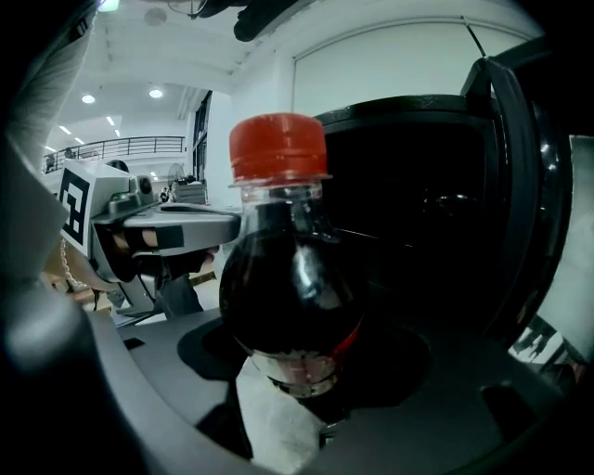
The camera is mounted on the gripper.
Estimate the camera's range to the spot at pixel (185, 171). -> About 4.61 m.
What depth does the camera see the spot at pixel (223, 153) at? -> About 1.82 m.
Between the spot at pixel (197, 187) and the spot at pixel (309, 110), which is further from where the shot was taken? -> The spot at pixel (197, 187).
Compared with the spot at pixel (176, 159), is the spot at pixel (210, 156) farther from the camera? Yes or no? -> No.
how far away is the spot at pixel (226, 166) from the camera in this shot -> About 1.81 m.
